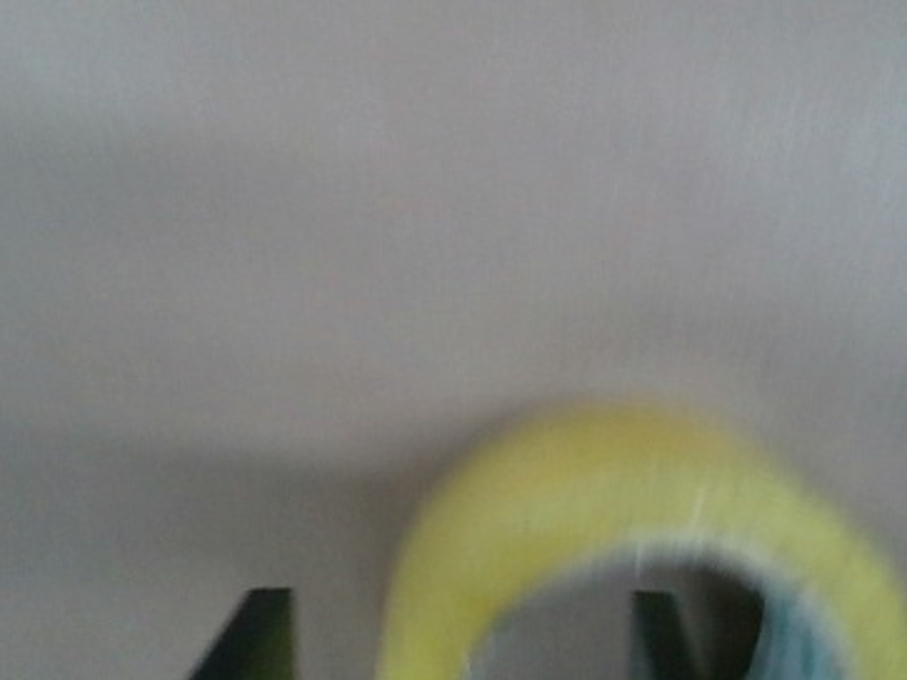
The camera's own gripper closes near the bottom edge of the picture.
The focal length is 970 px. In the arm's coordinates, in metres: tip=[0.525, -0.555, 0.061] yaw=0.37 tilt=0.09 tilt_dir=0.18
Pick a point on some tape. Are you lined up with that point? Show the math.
Tape: at (573, 503)
Where the gripper would land: (456, 630)
Error right in the picture ≈ 0.024 m
Error up in the picture ≈ 0.023 m
Picture right, in the arm's axes = (cos(yaw), sin(yaw)) = (cos(0.37), sin(0.37)) = (0.932, 0.362)
Picture up, in the arm's axes = (-sin(yaw), cos(yaw)) = (-0.362, 0.932)
Move = error right * picture right + error up * picture up = 0.024 * (0.932, 0.362) + 0.023 * (-0.362, 0.932) = (0.014, 0.030) m
New position = tip + move = (0.525, -0.555) + (0.014, 0.030) = (0.539, -0.525) m
Distance to move = sqrt(0.014^2 + 0.030^2) = 0.033 m
Lined up (within 0.02 m)? 0.033 >= 0.02, so no
